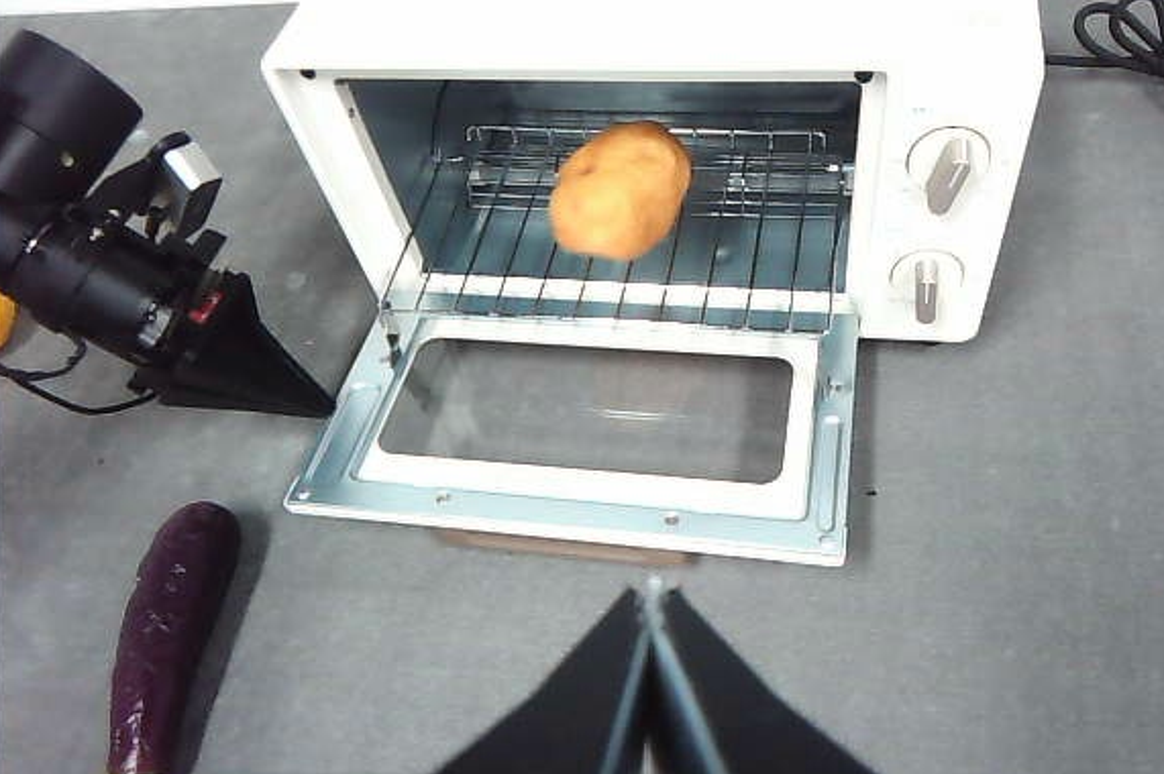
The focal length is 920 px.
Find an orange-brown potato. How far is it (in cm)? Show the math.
Location: (620, 192)
Endpoints: (598, 255), (642, 124)
Size in pixels = sqrt((642 - 598)**2 + (255 - 124)**2) = 138 px
Real size ~ 7.5 cm
Distance from the camera = focal length * real size / size in pixels = 920 * 7.5 / 138 = 50.0 cm
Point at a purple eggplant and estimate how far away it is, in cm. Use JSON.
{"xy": [164, 638], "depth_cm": 45.0}
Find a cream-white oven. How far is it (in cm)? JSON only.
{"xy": [663, 35], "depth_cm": 42.0}
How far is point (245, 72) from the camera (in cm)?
80.3
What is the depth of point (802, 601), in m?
0.475
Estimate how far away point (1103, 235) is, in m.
0.603
